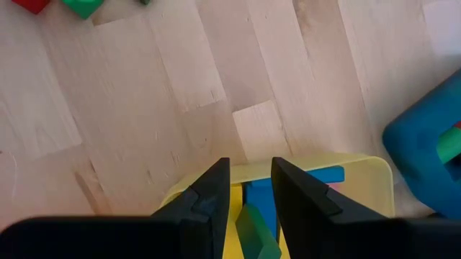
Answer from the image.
Q1. To bring the green bar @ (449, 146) within the gripper's grasp, should the gripper travel toward the camera image's left side?
[A] yes
[B] no
A1. B

Q2. When painting this scene from back to front, would the green block @ (258, 242) be painted before the green bar?
[A] no
[B] yes
A2. A

Q3. To stop the green bar from being pushed sideways into the green block @ (258, 242), which side of the green bar should a stopper go on, right or left, as the camera sees it?
[A] right
[B] left
A3. B

Q4. Of the green block @ (258, 242) and the green bar, is the green bar the one that isn't nearer the camera?
[A] yes
[B] no
A4. A

